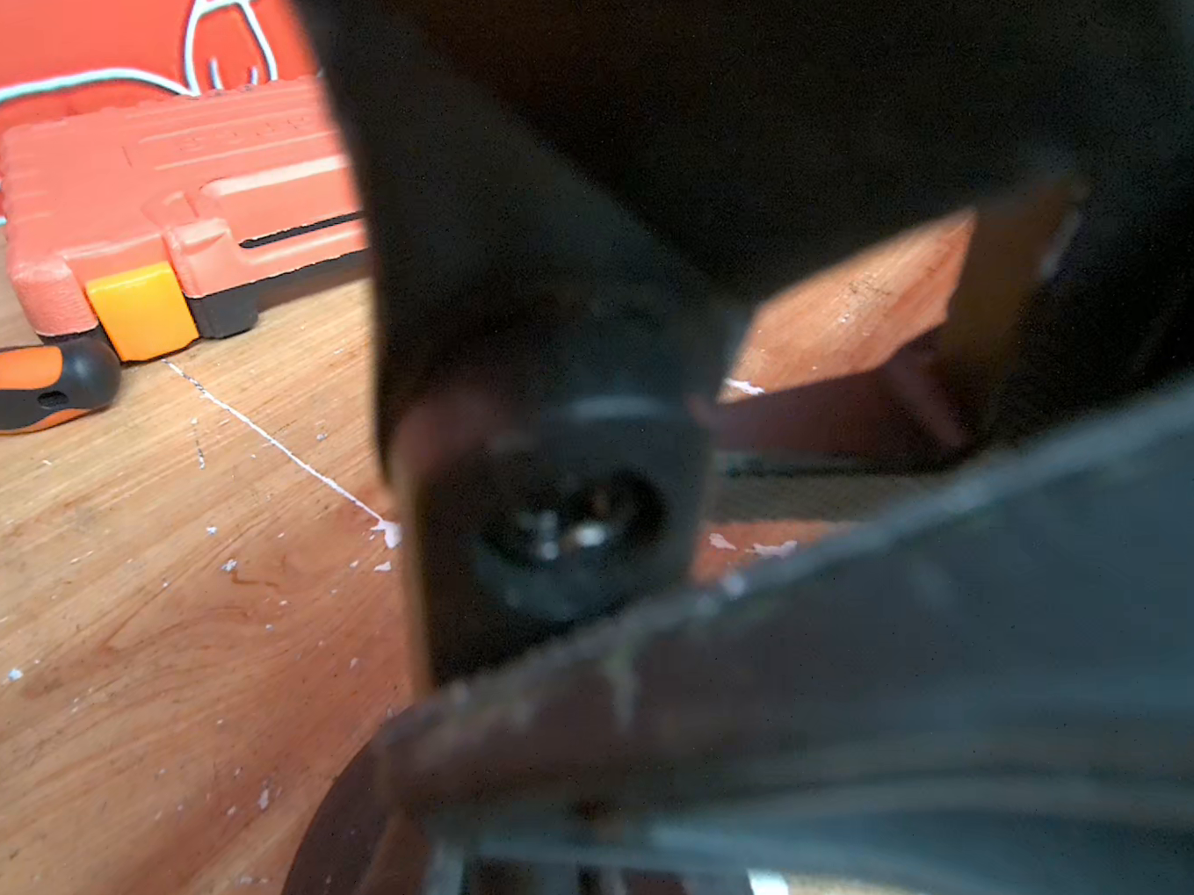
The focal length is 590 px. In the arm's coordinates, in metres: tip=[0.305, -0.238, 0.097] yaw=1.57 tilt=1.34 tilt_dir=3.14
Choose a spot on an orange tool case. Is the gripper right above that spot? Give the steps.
Orange tool case: pixel (181, 207)
Where the gripper would land: (521, 882)
Error right in the image: about -0.163 m
Error up in the image: about 0.232 m
Image right, in the arm's axes = (cos(yaw), sin(yaw)) = (cos(1.57), sin(1.57)) = (0.001, 1.000)
Image up, in the arm's axes = (-sin(yaw), cos(yaw)) = (-1.000, 0.001)
Move = error right * image right + error up * image up = -0.163 * (0.001, 1.000) + 0.232 * (-1.000, 0.001) = (-0.232, -0.163) m
Target = tip + move = (0.305, -0.238) + (-0.232, -0.163) = (0.073, -0.401) m
Distance to move = sqrt((-0.232)^2 + (-0.163)^2) = 0.284 m
Lined up (within 0.02 m)? 0.284 >= 0.02, so no
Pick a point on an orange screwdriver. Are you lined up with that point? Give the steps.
Orange screwdriver: pixel (5, 390)
Where the gripper would land: (521, 882)
Error right in the image: about -0.207 m
Error up in the image: about 0.143 m
Image right, in the arm's axes = (cos(yaw), sin(yaw)) = (cos(1.57), sin(1.57)) = (0.001, 1.000)
Image up, in the arm's axes = (-sin(yaw), cos(yaw)) = (-1.000, 0.001)
Move = error right * image right + error up * image up = -0.207 * (0.001, 1.000) + 0.143 * (-1.000, 0.001) = (-0.143, -0.207) m
Target = tip + move = (0.305, -0.238) + (-0.143, -0.207) = (0.162, -0.445) m
Distance to move = sqrt((-0.143)^2 + (-0.207)^2) = 0.252 m
Lined up (within 0.02 m)? 0.252 >= 0.02, so no
